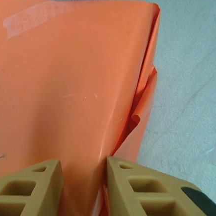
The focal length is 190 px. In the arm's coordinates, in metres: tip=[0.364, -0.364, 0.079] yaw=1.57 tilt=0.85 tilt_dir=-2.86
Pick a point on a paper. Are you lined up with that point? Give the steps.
Paper: at (23, 87)
Where the gripper would land if lowered straight down: (82, 166)
Gap right in the picture ≈ -0.030 m
Gap up in the picture ≈ 0.040 m
Picture right, in the arm's axes = (cos(yaw), sin(yaw)) = (cos(1.57), sin(1.57)) = (0.001, 1.000)
Picture up, in the arm's axes = (-sin(yaw), cos(yaw)) = (-1.000, 0.001)
Move = gap right × picture right + gap up × picture up = -0.030 × (0.001, 1.000) + 0.040 × (-1.000, 0.001) = (-0.040, -0.030) m
Target = tip + move = (0.364, -0.364) + (-0.040, -0.030) = (0.324, -0.394) m
Distance to move = √((-0.040)² + (-0.030)²) = 0.050 m
Lined up (within 0.02 m)? 0.050 ≥ 0.02, so no
